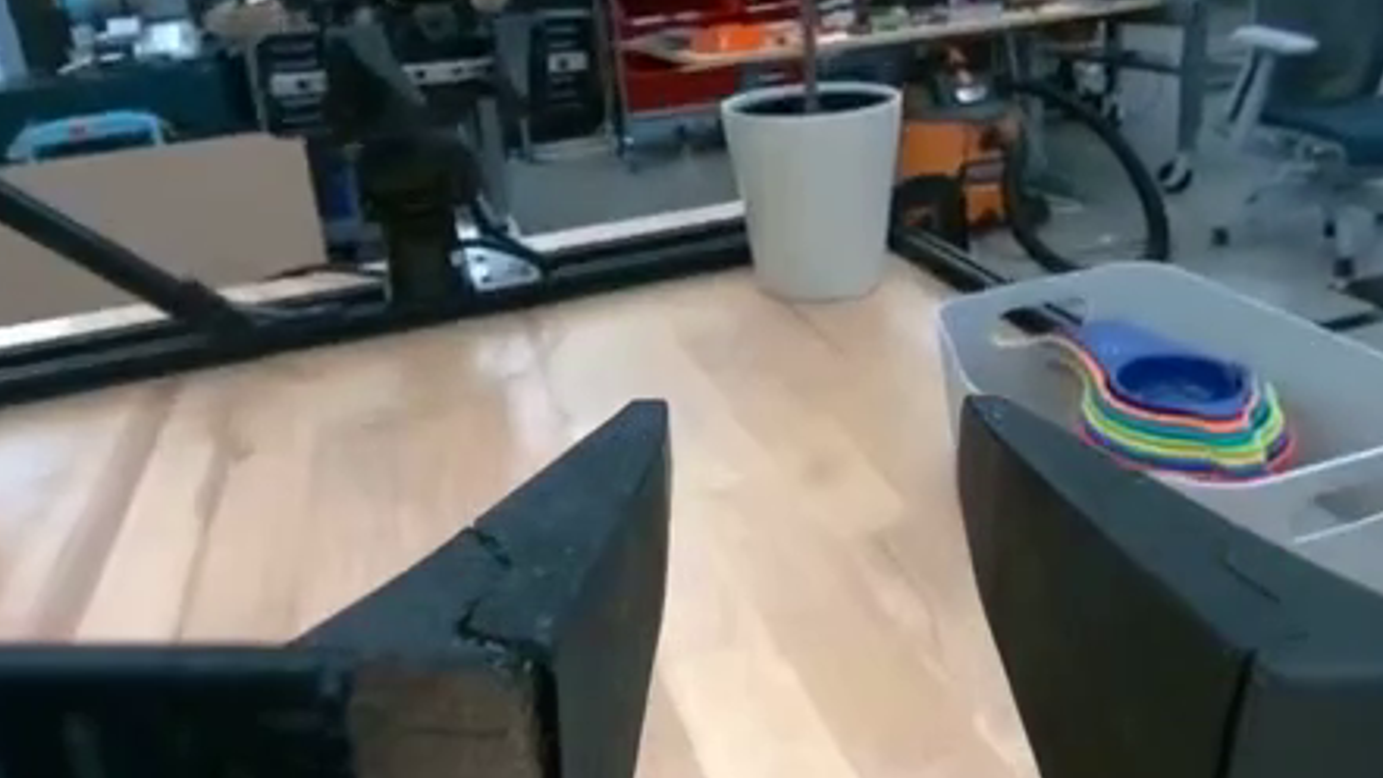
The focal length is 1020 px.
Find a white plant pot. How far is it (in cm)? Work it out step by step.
Position in the image: (816, 158)
Edge pixels: (741, 191), (889, 191)
Span in the image = 889 - 741 = 148 px
True span ≈ 10.4 cm
Distance = focal length * true span / span in the image = 1020 * 10.4 / 148 = 71.7 cm
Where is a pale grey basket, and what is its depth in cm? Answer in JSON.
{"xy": [1359, 497], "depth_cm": 35.7}
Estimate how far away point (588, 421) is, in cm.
59.0
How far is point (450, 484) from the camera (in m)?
0.537
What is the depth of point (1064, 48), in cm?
384.7
